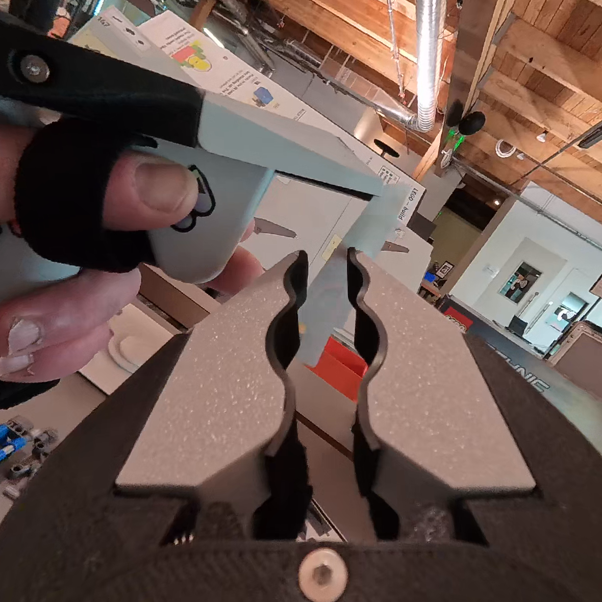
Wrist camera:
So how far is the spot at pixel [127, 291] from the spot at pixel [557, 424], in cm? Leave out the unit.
15.2
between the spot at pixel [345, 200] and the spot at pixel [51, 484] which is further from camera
spot at pixel [345, 200]
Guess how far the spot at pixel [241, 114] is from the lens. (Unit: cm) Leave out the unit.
11.4
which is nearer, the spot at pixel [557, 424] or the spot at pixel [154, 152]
spot at pixel [557, 424]
